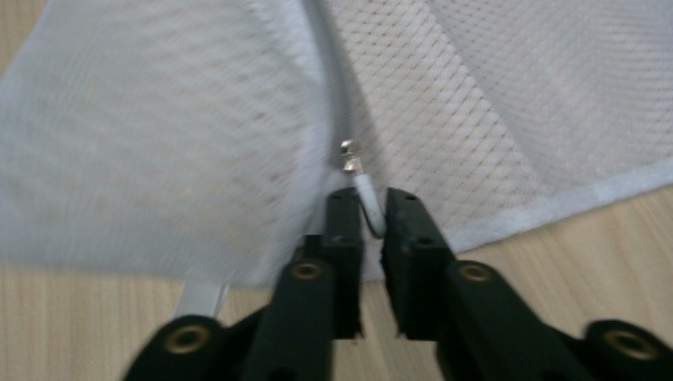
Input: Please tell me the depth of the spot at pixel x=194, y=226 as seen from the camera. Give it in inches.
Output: Depth: 5 in.
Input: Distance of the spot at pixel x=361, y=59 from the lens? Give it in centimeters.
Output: The depth is 18 cm.
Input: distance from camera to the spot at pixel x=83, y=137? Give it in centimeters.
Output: 15 cm.
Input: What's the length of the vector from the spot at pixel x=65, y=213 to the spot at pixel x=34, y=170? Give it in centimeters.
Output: About 3 cm.
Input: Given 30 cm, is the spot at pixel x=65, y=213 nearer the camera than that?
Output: Yep
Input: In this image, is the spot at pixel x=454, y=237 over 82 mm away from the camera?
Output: Yep
